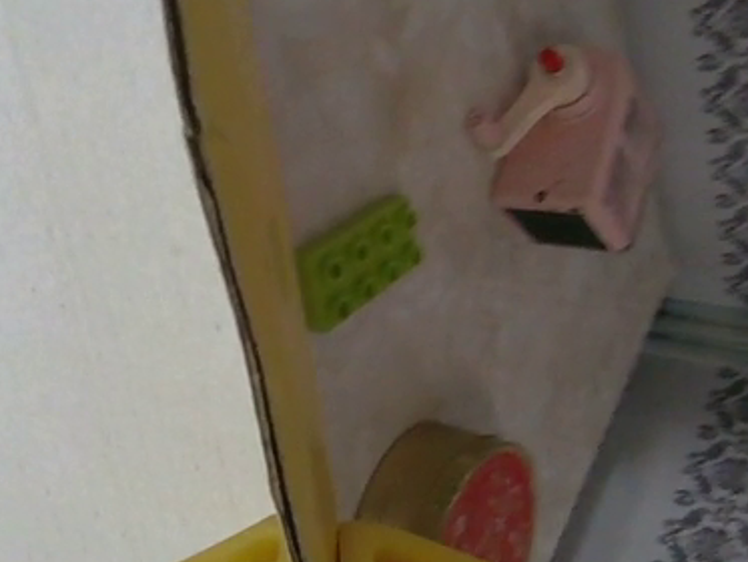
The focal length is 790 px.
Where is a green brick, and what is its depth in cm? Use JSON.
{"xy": [367, 251], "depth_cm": 29.8}
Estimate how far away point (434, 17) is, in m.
0.34
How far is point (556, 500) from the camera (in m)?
0.50
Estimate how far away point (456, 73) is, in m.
0.35
